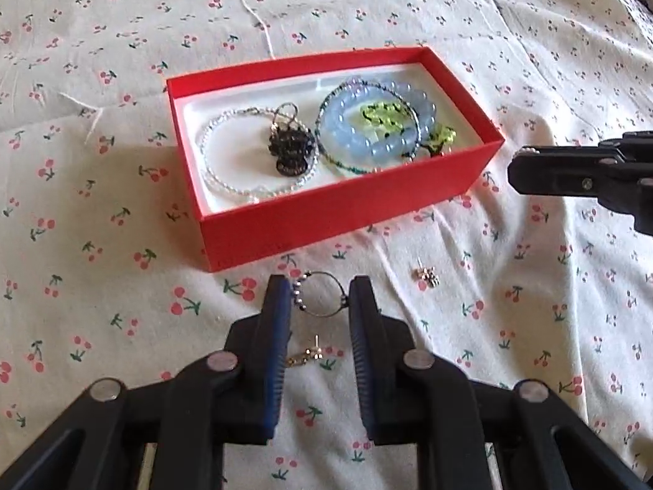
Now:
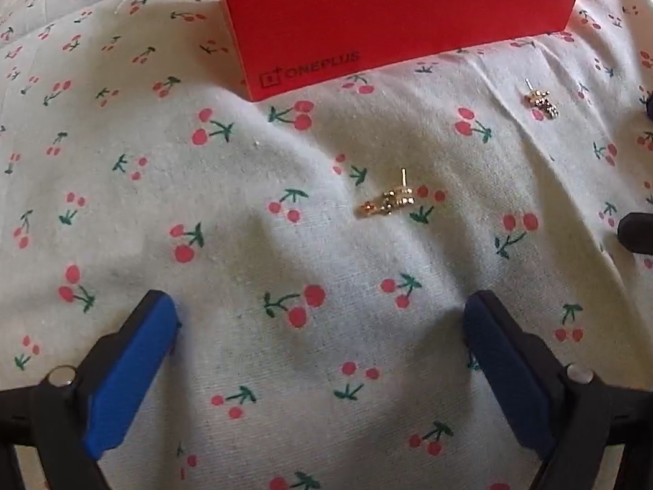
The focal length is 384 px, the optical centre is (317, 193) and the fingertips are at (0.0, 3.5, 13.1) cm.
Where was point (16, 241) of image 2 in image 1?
[31, 364]
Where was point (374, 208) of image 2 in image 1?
[294, 362]
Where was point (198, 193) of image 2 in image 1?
[178, 349]
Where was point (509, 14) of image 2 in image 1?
[415, 200]
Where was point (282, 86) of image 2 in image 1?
[233, 265]
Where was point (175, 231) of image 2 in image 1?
[164, 375]
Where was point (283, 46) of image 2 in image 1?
[236, 245]
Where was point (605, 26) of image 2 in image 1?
[503, 187]
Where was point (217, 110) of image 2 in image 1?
[187, 289]
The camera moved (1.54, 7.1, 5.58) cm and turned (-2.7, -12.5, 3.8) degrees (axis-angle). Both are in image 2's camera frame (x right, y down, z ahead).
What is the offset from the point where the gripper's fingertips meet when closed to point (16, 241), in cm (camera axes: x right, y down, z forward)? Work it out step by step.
Same point in image 1: (31, 364)
Lens distortion: too large to triangulate
Estimated depth ~ 12.0 cm
Right of the camera ~ -12.3 cm
Down from the camera ~ 2.0 cm
Offset = (right, down, depth) - fingertips = (-12.3, 2.0, 12.0) - (0.0, 3.5, 13.1) = (-12.3, -1.5, -1.1) cm
If I closed now, would that point be between the fingertips? no
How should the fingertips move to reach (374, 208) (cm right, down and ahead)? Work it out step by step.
Same point in image 1: (294, 362)
Lens distortion: too large to triangulate
Estimated depth ~ 12.2 cm
Right of the camera = (x - centre x) * depth / focal length = (374 - 317) * 12.2 / 384 = 1.8 cm
Down from the camera = (y - centre y) * depth / focal length = (208 - 193) * 12.2 / 384 = 0.5 cm
Offset = (right, down, depth) - fingertips = (1.8, 0.5, 12.2) - (0.0, 3.5, 13.1) = (1.8, -3.0, -0.9) cm
If I closed now, would that point be between the fingertips? no
